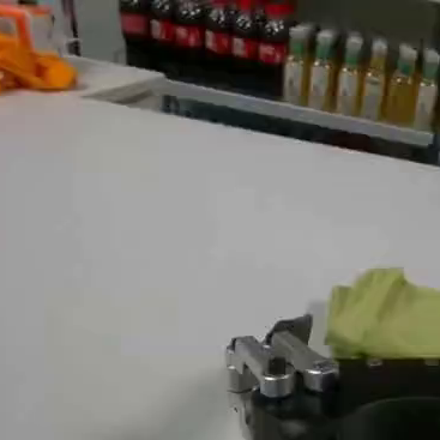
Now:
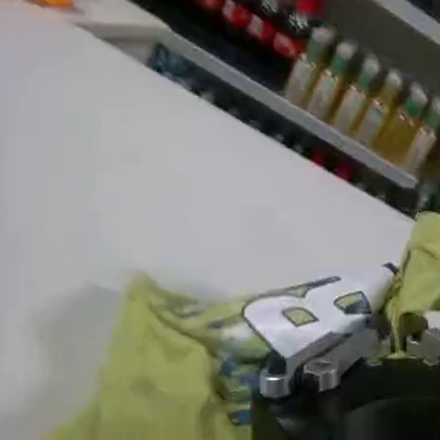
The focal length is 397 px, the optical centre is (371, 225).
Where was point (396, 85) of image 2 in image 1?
[382, 51]
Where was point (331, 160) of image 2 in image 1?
[348, 144]
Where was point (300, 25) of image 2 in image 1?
[276, 29]
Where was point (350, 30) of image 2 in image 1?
[327, 17]
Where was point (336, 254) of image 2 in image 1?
[357, 212]
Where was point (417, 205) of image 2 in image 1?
[439, 158]
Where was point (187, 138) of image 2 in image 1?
[202, 157]
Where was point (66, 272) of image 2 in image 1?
[133, 276]
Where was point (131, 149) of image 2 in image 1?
[157, 178]
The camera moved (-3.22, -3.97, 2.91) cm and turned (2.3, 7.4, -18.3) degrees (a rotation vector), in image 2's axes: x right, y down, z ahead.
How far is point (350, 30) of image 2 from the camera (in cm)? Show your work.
Same point in image 1: (327, 17)
Lens distortion: small
With the camera's turn undone = (327, 17) rotated by (-2.3, -7.4, 18.3) degrees = (342, 23)
Disparity in x = 342 - 350 = -8 px, too small to triangulate
Depth by eye ~ 126.3 cm
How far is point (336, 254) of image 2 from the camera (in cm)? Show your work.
Same point in image 1: (357, 212)
Lens distortion: small
With the camera's turn undone = (357, 212) rotated by (-2.3, -7.4, 18.3) degrees = (308, 216)
Disparity in y = 216 - 254 = -38 px
Pixels from centre = 216 - 225 = -9 px
Depth = (focal length * move down - pixels from centre * move ahead) / disparity = (397 * (-3.97) - (-9) * 2.91) / (-38) = (-1576.09 - (-26.19)) / (-38) = -1549.9 / (-38) = 40.8 cm
